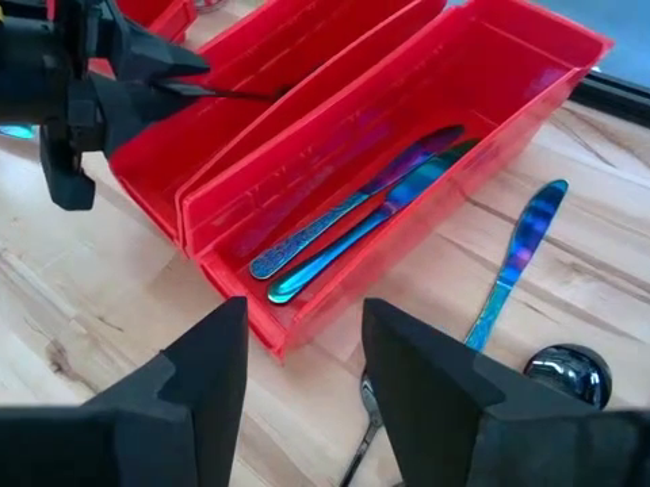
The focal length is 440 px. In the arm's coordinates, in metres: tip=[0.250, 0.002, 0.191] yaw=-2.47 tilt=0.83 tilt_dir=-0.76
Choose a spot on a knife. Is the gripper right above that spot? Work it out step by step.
Knife: at (294, 279)
Going straight down, the gripper lands at: (330, 404)
Gap right in the picture: about -0.022 m
Gap up in the picture: about 0.091 m
Picture right, in the arm's axes = (cos(yaw), sin(yaw)) = (cos(-2.47), sin(-2.47)) = (-0.783, -0.622)
Picture up, in the arm's axes = (-sin(yaw), cos(yaw)) = (0.622, -0.783)
Move = gap right * picture right + gap up * picture up = -0.022 * (-0.783, -0.622) + 0.091 * (0.622, -0.783) = (0.074, -0.058) m
New position = tip + move = (0.250, 0.002) + (0.074, -0.058) = (0.324, -0.056) m
Length of the move = sqrt(0.074^2 + (-0.058)^2) = 0.094 m
Lined up (within 0.02 m)? 0.094 >= 0.02, so no
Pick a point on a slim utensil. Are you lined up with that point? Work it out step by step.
Slim utensil: at (271, 261)
Going straight down, the gripper lands at: (330, 404)
Gap right in the picture: about -0.041 m
Gap up in the picture: about 0.106 m
Picture right, in the arm's axes = (cos(yaw), sin(yaw)) = (cos(-2.47), sin(-2.47)) = (-0.783, -0.622)
Picture up, in the arm's axes = (-sin(yaw), cos(yaw)) = (0.622, -0.783)
Move = gap right * picture right + gap up * picture up = -0.041 * (-0.783, -0.622) + 0.106 * (0.622, -0.783) = (0.098, -0.057) m
New position = tip + move = (0.250, 0.002) + (0.098, -0.057) = (0.348, -0.055) m
Length of the move = sqrt(0.098^2 + (-0.057)^2) = 0.113 m
Lined up (within 0.02 m)? 0.113 >= 0.02, so no
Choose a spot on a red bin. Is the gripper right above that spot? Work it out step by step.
Red bin: at (387, 69)
Going straight down, the gripper lands at: (330, 404)
Gap right in the picture: about 0.053 m
Gap up in the picture: about 0.210 m
Picture right, in the arm's axes = (cos(yaw), sin(yaw)) = (cos(-2.47), sin(-2.47)) = (-0.783, -0.622)
Picture up, in the arm's axes = (-sin(yaw), cos(yaw)) = (0.622, -0.783)
Move = gap right * picture right + gap up * picture up = 0.053 * (-0.783, -0.622) + 0.210 * (0.622, -0.783) = (0.089, -0.197) m
New position = tip + move = (0.250, 0.002) + (0.089, -0.197) = (0.339, -0.195) m
Length of the move = sqrt(0.089^2 + (-0.197)^2) = 0.216 m
Lined up (within 0.02 m)? 0.216 >= 0.02, so no
